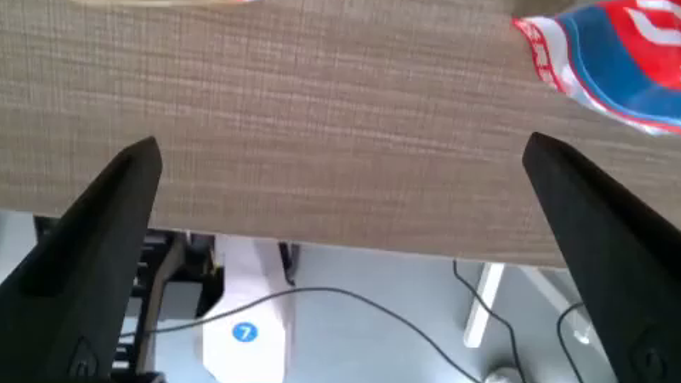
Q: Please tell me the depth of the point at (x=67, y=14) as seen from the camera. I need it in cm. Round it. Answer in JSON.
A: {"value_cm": 18}
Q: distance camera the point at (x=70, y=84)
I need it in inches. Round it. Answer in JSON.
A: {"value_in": 7}
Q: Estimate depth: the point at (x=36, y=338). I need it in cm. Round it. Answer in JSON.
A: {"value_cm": 7}
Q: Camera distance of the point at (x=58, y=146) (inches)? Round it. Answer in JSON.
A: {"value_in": 8}
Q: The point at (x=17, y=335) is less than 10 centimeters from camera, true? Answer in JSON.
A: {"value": true}
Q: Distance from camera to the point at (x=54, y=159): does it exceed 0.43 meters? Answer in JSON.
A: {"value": false}
